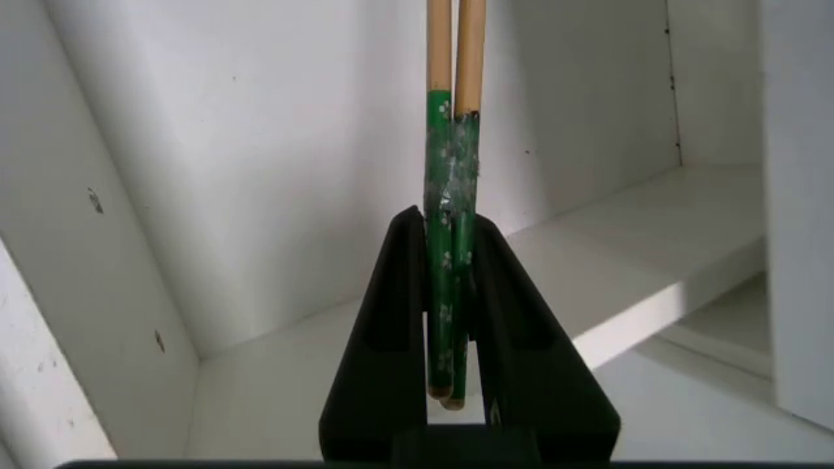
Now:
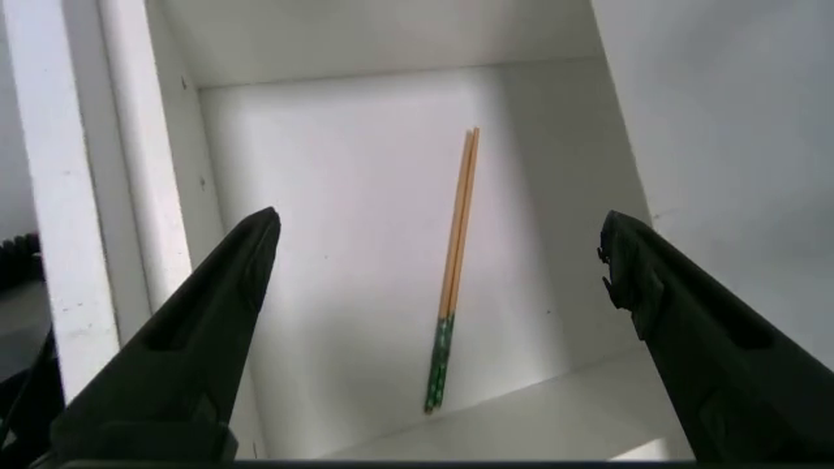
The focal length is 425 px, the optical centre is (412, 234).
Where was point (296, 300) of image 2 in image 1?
[201, 150]
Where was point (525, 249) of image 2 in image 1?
[500, 77]
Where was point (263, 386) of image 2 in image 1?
[174, 263]
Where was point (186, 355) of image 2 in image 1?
on the gripper
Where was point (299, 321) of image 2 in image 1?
[209, 178]
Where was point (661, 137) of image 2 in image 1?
out of view
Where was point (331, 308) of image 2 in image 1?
[252, 159]
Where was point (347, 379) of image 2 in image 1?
[284, 248]
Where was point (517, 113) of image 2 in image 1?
out of view
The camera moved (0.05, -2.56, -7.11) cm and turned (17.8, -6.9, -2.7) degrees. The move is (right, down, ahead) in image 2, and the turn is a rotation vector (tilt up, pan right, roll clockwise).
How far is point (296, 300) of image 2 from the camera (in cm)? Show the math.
Same point in image 1: (201, 150)
Lens distortion: small
Without the rotation = (201, 150) rotated by (-17.8, 6.9, 2.7) degrees = (265, 276)
Parallax in x = 265 - 296 = -31 px
Pixels from centre = 265 - 412 = -147 px
Depth = (focal length × move right - pixels from centre × move ahead) / parallax = (425 × 0.05 - (-147) × (-7.11)) / (-31) = (21.25 - 1045.17) / (-31) = -1023.92 / (-31) = 33.0 cm
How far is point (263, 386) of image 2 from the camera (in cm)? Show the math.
Same point in image 1: (174, 263)
Lens distortion: small
Without the rotation = (174, 263) rotated by (-17.8, 6.9, 2.7) degrees = (220, 387)
Parallax in x = 220 - 263 = -43 px
Pixels from centre = 220 - 412 = -192 px
Depth = (focal length × move right - pixels from centre × move ahead) / parallax = (425 × 0.05 - (-192) × (-7.11)) / (-43) = (21.25 - 1365.12) / (-43) = -1343.87 / (-43) = 31.3 cm
